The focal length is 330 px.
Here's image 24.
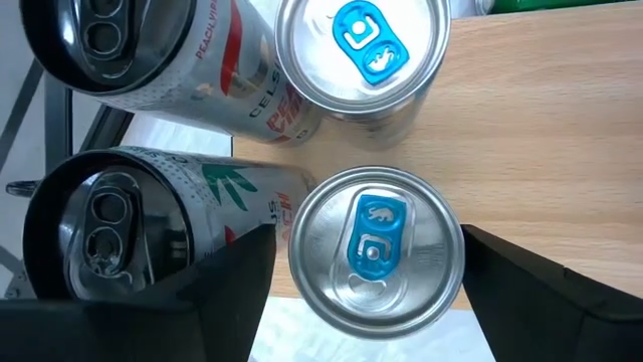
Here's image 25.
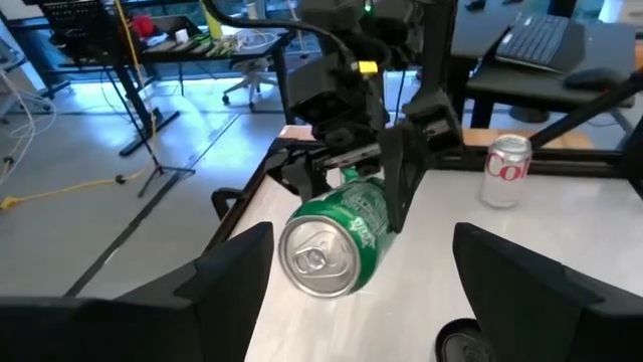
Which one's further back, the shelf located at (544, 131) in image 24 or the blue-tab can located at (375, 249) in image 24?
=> the shelf
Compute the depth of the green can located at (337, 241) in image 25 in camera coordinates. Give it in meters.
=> roughly 0.191 m
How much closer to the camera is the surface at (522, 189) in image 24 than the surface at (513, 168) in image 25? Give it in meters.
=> 0.319 m
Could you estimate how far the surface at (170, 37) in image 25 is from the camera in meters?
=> roughly 2.112 m
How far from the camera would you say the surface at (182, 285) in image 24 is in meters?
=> roughly 0.065 m
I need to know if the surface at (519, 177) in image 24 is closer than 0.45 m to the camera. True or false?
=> true
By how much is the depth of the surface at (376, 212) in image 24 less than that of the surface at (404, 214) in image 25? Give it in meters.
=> 0.144 m
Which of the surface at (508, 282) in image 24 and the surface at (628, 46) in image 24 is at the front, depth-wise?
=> the surface at (508, 282) in image 24
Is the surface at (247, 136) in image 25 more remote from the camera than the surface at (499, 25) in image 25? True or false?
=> true
